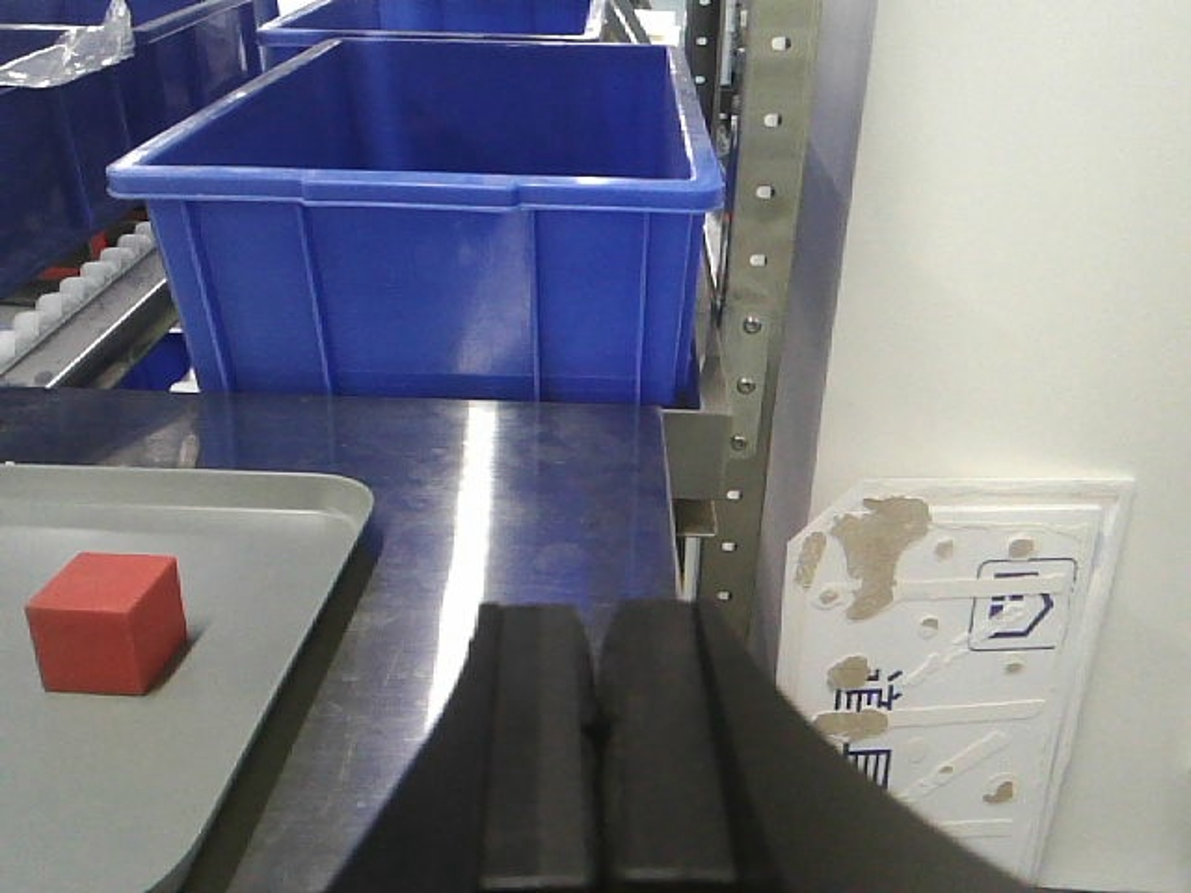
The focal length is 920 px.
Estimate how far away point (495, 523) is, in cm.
43.8
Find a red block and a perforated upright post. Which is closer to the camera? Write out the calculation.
Red block: pixel (108, 622), depth ≈ 30.6 cm
Perforated upright post: pixel (763, 279), depth ≈ 68.0 cm
Compare the depths: 30.6 < 68.0
Closer to the camera: red block
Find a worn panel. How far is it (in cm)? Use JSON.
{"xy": [950, 633], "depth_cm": 87.7}
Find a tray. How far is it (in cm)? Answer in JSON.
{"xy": [242, 521], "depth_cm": 42.3}
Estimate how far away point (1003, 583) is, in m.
0.86
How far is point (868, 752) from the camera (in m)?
0.92
